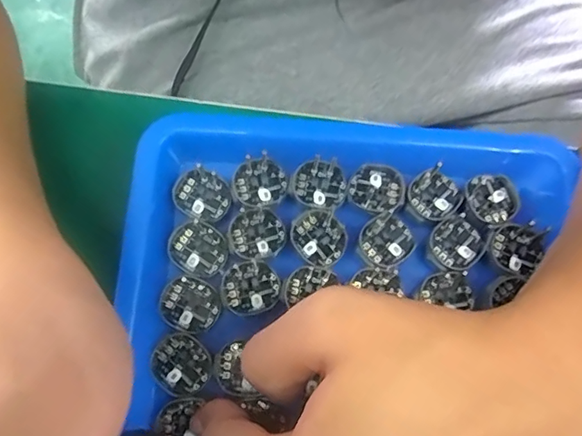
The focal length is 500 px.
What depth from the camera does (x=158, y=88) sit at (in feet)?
1.339

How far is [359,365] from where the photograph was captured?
0.152 meters

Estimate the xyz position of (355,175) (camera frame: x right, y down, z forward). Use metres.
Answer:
(0.032, -0.021, 0.254)

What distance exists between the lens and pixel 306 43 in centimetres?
40.2

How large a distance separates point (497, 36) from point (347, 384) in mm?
348

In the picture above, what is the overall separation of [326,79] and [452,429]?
1.030ft

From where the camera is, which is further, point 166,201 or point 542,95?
point 542,95

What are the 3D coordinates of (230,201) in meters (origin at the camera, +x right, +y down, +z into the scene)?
(-0.030, -0.008, 0.249)

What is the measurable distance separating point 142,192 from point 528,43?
0.325m

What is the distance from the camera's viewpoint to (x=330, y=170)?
0.254 m

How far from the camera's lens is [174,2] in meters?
0.394

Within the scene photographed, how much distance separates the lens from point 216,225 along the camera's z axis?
246 mm

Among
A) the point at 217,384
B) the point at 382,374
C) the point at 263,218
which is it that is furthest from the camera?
the point at 263,218

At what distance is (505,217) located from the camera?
25.1 centimetres

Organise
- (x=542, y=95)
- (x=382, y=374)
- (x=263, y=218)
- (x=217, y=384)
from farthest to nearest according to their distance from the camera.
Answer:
1. (x=542, y=95)
2. (x=263, y=218)
3. (x=217, y=384)
4. (x=382, y=374)

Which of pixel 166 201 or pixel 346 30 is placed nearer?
pixel 166 201

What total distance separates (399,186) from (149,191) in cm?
12.2

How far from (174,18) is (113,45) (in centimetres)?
6.4

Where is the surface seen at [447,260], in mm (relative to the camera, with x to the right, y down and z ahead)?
(75, 21, 243)

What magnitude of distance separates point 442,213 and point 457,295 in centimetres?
4.1

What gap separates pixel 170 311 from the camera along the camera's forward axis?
23.3 centimetres

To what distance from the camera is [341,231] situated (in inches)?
9.65
